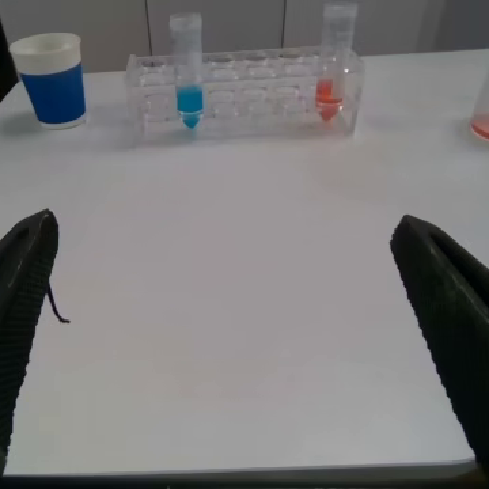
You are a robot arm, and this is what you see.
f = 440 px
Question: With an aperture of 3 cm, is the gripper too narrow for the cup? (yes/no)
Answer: yes

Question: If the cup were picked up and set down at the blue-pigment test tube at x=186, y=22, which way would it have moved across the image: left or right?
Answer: right

